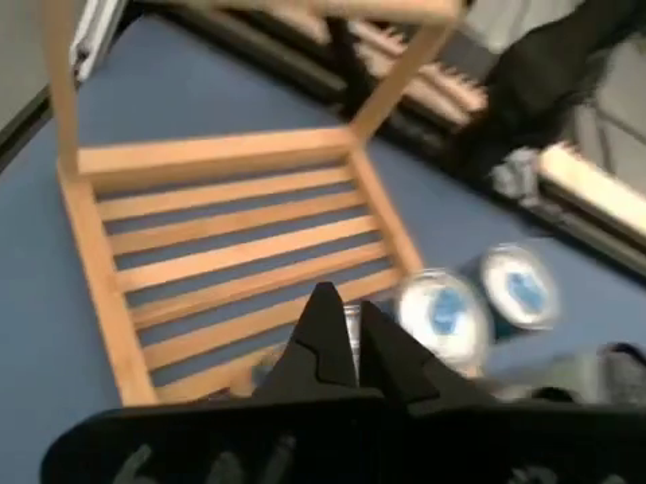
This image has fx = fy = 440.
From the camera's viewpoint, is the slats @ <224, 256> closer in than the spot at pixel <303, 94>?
Yes.
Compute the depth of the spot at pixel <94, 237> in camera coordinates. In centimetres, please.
26.6cm, roughly.
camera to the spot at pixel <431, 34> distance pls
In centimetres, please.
Around 31.1cm.
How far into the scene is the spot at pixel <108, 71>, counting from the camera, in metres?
That's 0.346m.
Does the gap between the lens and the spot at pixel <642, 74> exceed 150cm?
Yes.
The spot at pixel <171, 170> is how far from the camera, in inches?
It's about 12.3in away.
